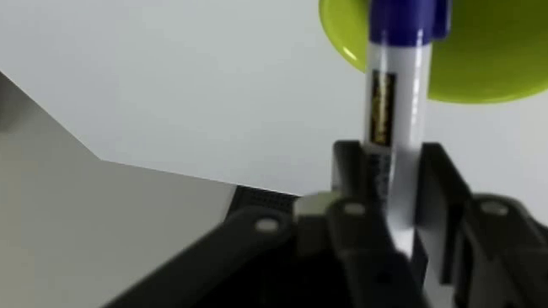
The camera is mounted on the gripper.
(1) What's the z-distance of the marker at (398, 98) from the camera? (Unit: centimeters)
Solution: I'd say 15.0 cm.
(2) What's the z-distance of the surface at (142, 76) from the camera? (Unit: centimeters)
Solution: I'd say 52.4 cm.
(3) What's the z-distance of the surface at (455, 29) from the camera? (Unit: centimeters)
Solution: I'd say 24.3 cm.
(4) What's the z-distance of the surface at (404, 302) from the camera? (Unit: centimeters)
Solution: I'd say 9.3 cm.
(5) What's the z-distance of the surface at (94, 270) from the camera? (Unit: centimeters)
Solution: I'd say 102.8 cm.
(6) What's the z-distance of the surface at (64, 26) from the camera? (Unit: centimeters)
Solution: I'd say 48.7 cm.
